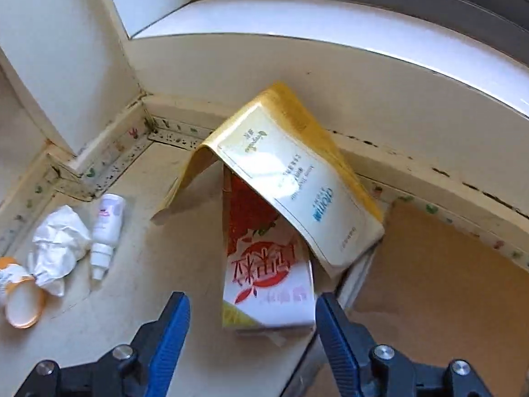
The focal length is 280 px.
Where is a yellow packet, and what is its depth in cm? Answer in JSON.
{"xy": [297, 181], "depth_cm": 15.0}
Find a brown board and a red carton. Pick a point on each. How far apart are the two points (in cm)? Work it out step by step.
Brown board: pixel (411, 322), depth: about 15.3 cm
Red carton: pixel (267, 272), depth: about 15.5 cm
Gap in the image plane: about 10.2 cm
Depth gap = 15.5 - 15.3 = 0.2 cm
Distance = sqrt(gap in the image plane^2 + depth gap^2) = sqrt(10.2^2 + 0.2^2) = 10.2 cm
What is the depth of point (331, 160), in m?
0.167
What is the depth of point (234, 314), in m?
0.145
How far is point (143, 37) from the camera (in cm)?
20.7
